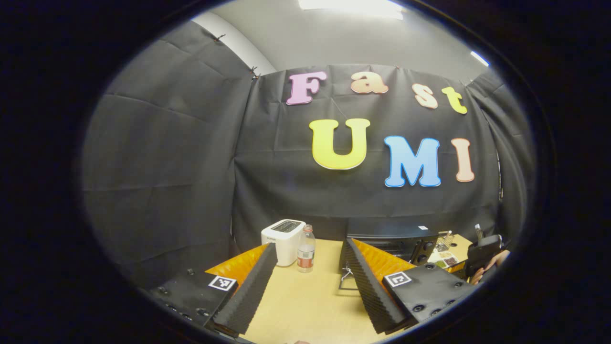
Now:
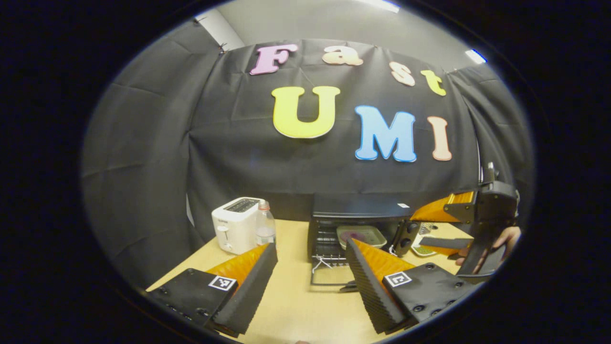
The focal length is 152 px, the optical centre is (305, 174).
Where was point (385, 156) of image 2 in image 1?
[412, 183]
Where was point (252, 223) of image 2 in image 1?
[296, 241]
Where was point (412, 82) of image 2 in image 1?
[435, 104]
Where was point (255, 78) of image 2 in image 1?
[292, 108]
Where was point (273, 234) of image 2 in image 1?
[312, 250]
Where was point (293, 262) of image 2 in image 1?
[325, 273]
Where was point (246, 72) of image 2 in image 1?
[282, 101]
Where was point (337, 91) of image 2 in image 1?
[367, 122]
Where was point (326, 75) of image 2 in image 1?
[356, 105]
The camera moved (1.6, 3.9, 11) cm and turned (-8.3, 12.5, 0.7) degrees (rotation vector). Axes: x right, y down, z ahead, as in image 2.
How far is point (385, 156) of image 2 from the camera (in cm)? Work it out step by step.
Same point in image 1: (412, 183)
Lens distortion: too large to triangulate
Estimated depth: about 71.7 cm
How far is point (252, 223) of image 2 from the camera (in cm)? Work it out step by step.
Same point in image 1: (296, 241)
Lens distortion: too large to triangulate
Estimated depth: about 47.1 cm
